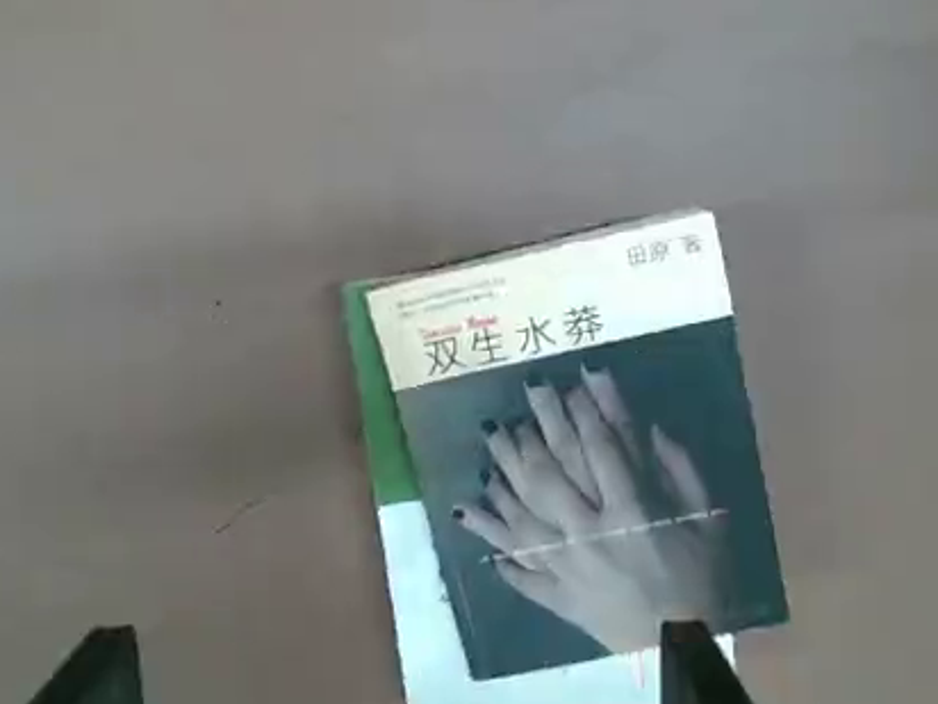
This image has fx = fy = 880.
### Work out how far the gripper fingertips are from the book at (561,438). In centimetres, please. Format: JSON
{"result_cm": 28.1}

